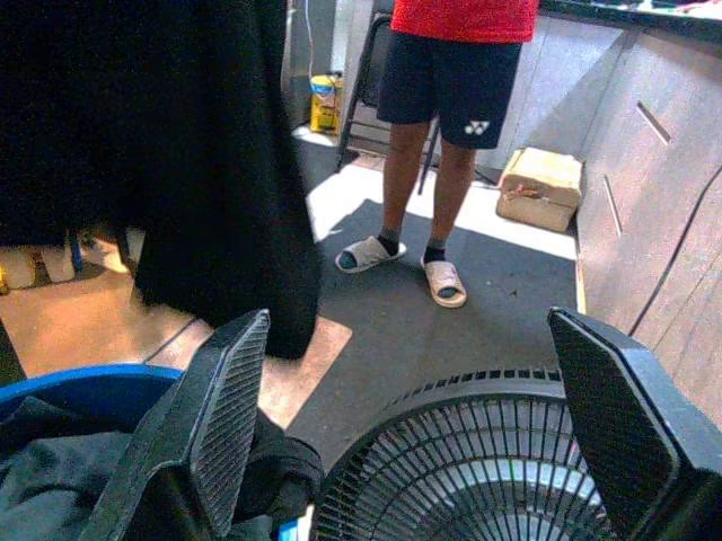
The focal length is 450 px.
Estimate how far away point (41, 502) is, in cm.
26.8
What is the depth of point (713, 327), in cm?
62.3
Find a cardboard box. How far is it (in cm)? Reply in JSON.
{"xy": [539, 196], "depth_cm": 159.2}
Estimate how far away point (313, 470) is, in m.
0.311
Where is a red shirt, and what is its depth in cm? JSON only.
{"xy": [480, 21], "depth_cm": 96.5}
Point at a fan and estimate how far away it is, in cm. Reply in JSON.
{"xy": [472, 457], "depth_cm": 29.8}
